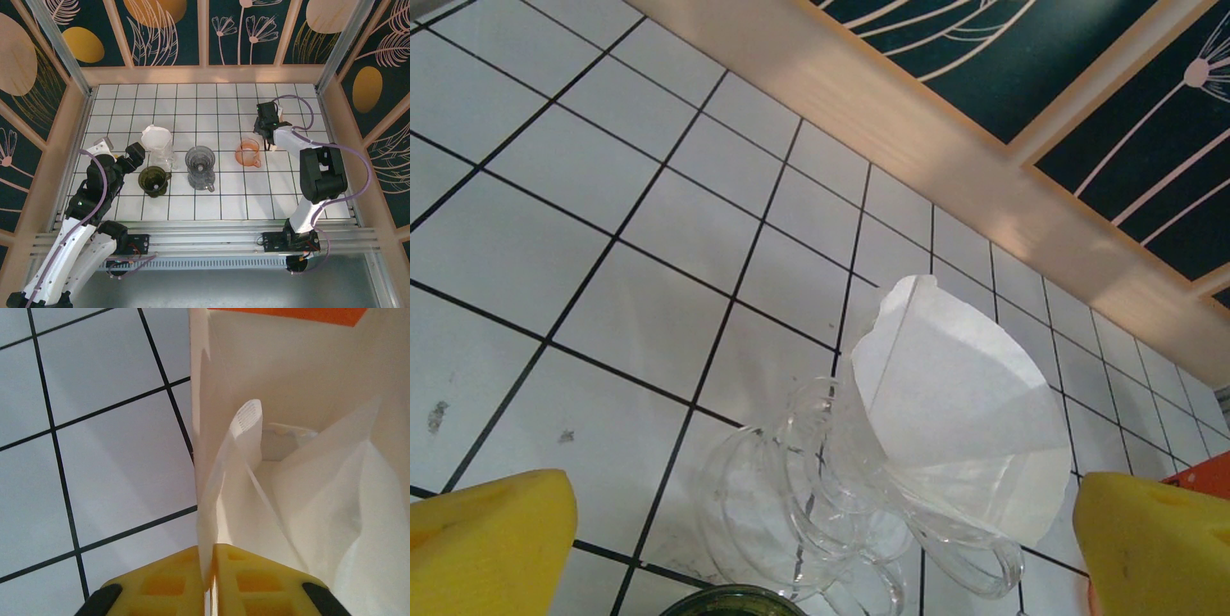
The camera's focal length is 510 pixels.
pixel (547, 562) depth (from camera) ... 8.6cm.
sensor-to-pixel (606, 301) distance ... 34.7cm.
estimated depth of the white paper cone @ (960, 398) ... 23.3cm.
